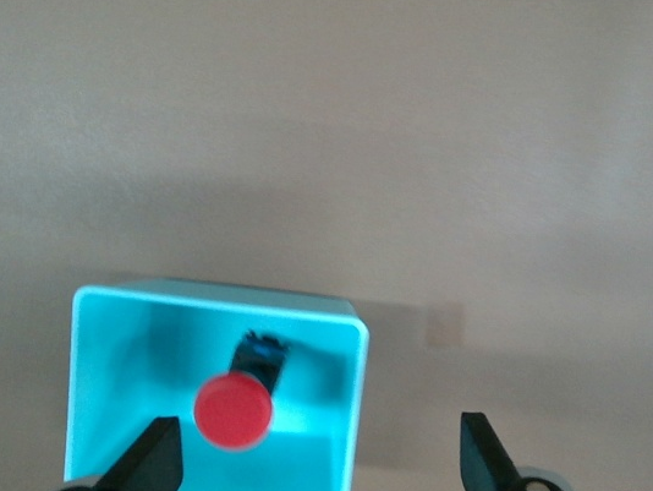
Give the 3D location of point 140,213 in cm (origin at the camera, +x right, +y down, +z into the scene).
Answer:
(-11.5, -2.0, 30.0)

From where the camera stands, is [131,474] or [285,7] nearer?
[131,474]

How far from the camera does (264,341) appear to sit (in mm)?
293

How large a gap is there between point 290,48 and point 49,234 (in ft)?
0.620

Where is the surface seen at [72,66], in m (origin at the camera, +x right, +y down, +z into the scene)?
(-0.153, -0.108, 0.293)

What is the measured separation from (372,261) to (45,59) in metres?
0.232

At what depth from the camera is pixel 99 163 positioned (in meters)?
0.298

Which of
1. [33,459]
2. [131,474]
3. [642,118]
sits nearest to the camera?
[131,474]

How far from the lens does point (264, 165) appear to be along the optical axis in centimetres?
29.2

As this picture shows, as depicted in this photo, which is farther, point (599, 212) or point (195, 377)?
point (195, 377)

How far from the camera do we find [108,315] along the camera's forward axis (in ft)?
0.850

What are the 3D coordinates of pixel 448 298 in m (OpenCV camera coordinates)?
(0.077, 0.033, 0.294)

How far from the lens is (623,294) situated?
0.287 m

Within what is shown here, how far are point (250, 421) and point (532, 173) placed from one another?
214mm

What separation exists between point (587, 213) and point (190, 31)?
0.265m

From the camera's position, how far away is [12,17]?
292mm

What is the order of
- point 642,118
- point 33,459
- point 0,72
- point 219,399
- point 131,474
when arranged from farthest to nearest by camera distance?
1. point 33,459
2. point 0,72
3. point 642,118
4. point 219,399
5. point 131,474

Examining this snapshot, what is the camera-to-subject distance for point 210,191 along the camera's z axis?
296mm

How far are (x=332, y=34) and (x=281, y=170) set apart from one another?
8.6 cm

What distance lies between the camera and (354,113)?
28.5cm

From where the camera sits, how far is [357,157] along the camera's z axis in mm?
288

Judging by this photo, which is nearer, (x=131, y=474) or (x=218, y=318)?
(x=131, y=474)

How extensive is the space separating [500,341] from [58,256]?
0.285 meters
